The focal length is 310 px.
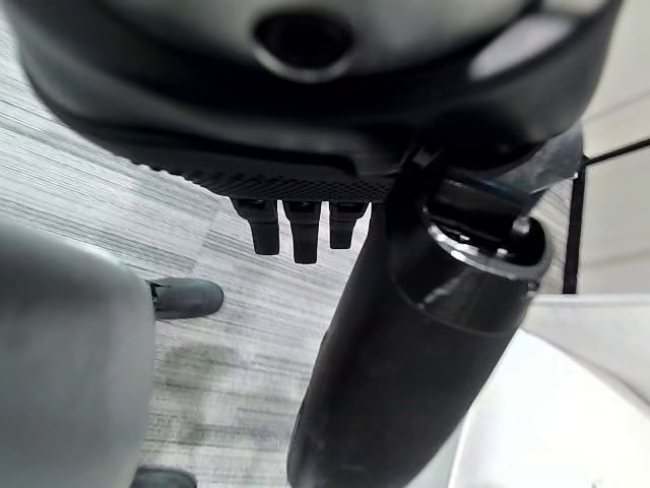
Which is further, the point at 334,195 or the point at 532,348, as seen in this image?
the point at 532,348

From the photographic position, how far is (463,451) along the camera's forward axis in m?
0.41

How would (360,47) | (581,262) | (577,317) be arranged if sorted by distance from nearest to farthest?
(360,47), (577,317), (581,262)

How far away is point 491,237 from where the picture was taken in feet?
0.23

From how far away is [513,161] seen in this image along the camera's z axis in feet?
0.22

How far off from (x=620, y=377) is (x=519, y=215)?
0.46 m

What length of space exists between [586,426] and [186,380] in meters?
0.57

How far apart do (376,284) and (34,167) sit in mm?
640

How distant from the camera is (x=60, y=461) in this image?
0.14m

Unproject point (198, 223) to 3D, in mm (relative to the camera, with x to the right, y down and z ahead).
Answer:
(-255, -58, 555)

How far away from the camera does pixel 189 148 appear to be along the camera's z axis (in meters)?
0.06

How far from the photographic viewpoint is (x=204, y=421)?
1.723ft

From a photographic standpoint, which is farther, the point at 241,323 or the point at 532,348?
the point at 241,323

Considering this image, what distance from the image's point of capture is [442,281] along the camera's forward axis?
0.218 ft

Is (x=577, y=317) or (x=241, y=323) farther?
(x=241, y=323)

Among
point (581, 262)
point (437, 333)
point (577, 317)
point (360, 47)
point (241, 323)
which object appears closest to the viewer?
point (360, 47)

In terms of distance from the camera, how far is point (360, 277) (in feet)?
0.28

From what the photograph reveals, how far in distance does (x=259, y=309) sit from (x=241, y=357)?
90 millimetres

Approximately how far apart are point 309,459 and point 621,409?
16.93 inches

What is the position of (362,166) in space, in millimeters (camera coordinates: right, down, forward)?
(5, -20, 69)

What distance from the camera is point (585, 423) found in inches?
13.63

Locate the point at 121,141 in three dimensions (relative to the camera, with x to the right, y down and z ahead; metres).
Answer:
(-0.044, -0.023, 0.062)

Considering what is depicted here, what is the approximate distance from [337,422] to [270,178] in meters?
0.08
